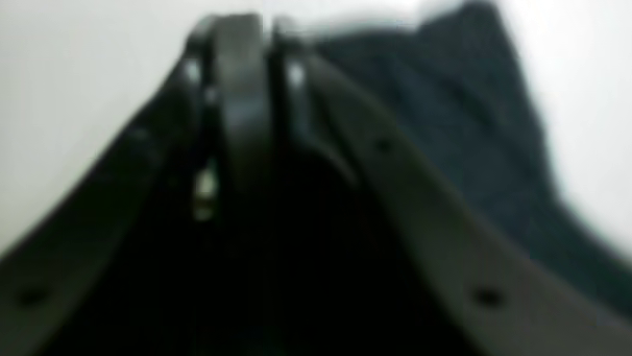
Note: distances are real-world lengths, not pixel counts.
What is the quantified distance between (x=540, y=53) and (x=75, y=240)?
12.6 cm

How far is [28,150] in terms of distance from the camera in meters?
0.165

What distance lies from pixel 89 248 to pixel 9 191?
0.117 m

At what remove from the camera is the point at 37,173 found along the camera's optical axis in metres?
0.163

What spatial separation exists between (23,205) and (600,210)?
0.499 feet

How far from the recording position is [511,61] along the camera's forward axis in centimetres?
15.0

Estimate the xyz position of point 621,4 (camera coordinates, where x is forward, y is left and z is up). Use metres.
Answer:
(0.150, -0.079, 0.045)

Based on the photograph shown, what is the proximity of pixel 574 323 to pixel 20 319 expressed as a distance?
53 mm

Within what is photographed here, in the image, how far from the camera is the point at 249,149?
10.0cm

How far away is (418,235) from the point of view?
70mm

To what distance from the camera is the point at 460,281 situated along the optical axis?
63 mm

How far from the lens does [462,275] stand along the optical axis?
0.212ft

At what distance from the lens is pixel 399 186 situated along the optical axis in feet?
0.255

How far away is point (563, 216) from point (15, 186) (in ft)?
0.485

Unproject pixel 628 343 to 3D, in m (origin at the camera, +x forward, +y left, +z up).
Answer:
(0.058, -0.029, -0.015)

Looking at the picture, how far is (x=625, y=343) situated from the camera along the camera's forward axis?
58 millimetres

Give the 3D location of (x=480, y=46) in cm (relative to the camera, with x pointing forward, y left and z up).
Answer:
(15.1, -4.3, 3.5)
